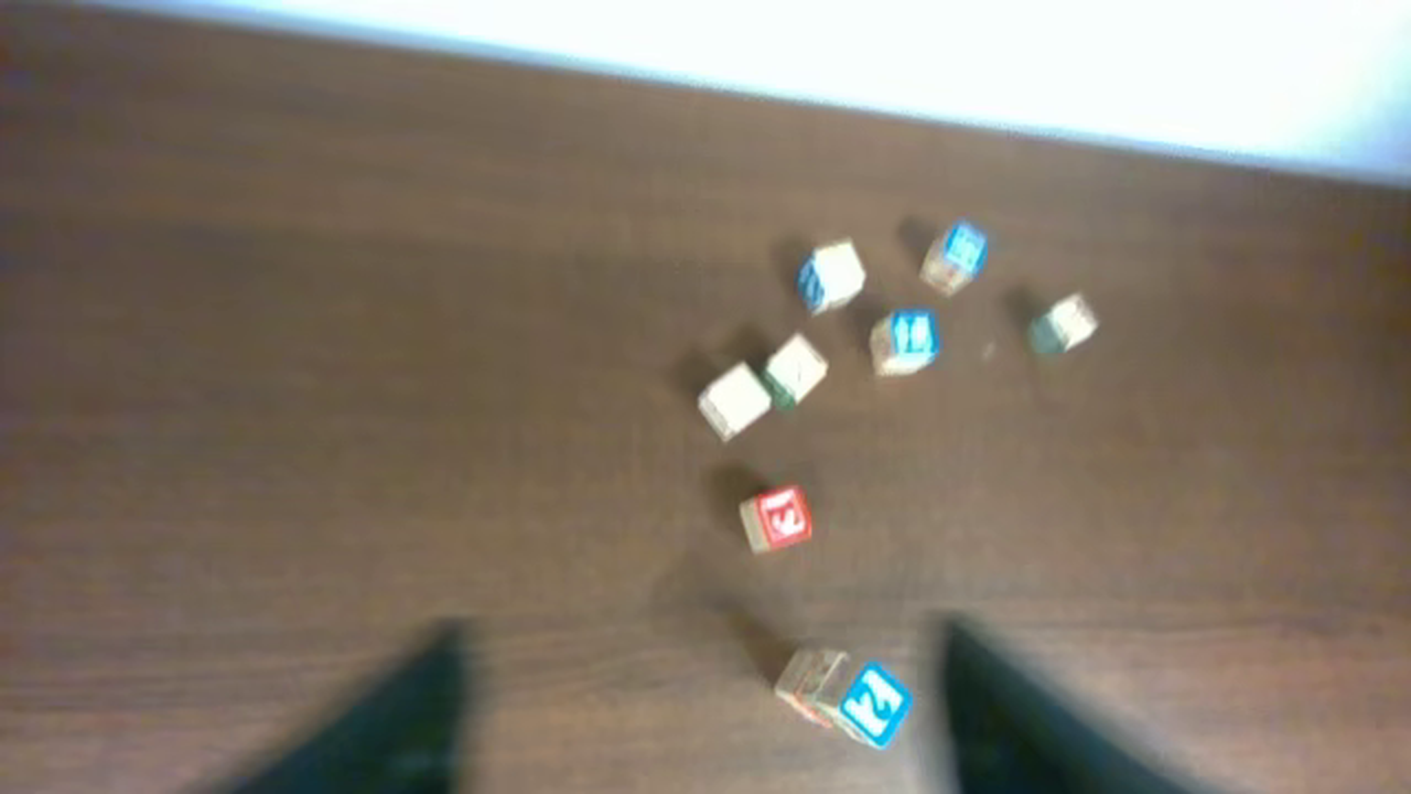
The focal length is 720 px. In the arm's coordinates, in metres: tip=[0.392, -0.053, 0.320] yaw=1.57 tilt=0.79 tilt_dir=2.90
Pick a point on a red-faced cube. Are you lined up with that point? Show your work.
Red-faced cube: pixel (777, 517)
Going straight down, the gripper lands at: (561, 627)
Offset right in the picture: about 0.119 m
Offset up in the picture: about 0.065 m
Picture right, in the arm's axes = (cos(yaw), sin(yaw)) = (cos(1.57), sin(1.57)) = (0.001, 1.000)
Picture up, in the arm's axes = (-sin(yaw), cos(yaw)) = (-1.000, 0.001)
Move = offset right * picture right + offset up * picture up = 0.119 * (0.001, 1.000) + 0.065 * (-1.000, 0.001) = (-0.065, 0.119) m
New position = tip + move = (0.392, -0.053) + (-0.065, 0.119) = (0.327, 0.066) m
Distance to move = sqrt((-0.065)^2 + 0.119^2) = 0.136 m
Lined up (within 0.02 m)? 0.136 >= 0.02, so no
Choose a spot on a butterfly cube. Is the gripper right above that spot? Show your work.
Butterfly cube: pixel (909, 331)
Going straight down, the gripper lands at: (561, 627)
Offset right in the picture: about 0.215 m
Offset up in the picture: about 0.193 m
Picture right, in the arm's axes = (cos(yaw), sin(yaw)) = (cos(1.57), sin(1.57)) = (0.001, 1.000)
Picture up, in the arm's axes = (-sin(yaw), cos(yaw)) = (-1.000, 0.001)
Move = offset right * picture right + offset up * picture up = 0.215 * (0.001, 1.000) + 0.193 * (-1.000, 0.001) = (-0.193, 0.215) m
New position = tip + move = (0.392, -0.053) + (-0.193, 0.215) = (0.199, 0.162) m
Distance to move = sqrt((-0.193)^2 + 0.215^2) = 0.289 m
Lined up (within 0.02 m)? 0.289 >= 0.02, so no
